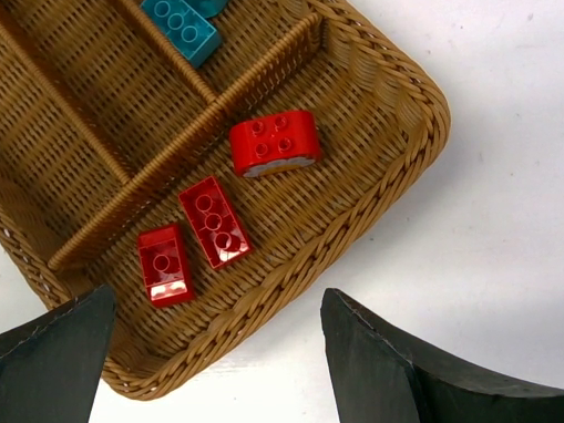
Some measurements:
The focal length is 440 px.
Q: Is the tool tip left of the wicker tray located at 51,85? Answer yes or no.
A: No
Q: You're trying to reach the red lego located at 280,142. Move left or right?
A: For the red lego located at 280,142, it's right.
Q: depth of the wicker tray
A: About 12.9 in from the camera.
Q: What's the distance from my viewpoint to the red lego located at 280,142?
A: The depth is 11.6 in.
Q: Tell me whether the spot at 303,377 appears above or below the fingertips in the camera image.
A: The spot at 303,377 appears below the fingertips in the camera image.
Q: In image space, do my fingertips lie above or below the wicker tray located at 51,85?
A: In the frame, the fingertips are below the wicker tray located at 51,85.
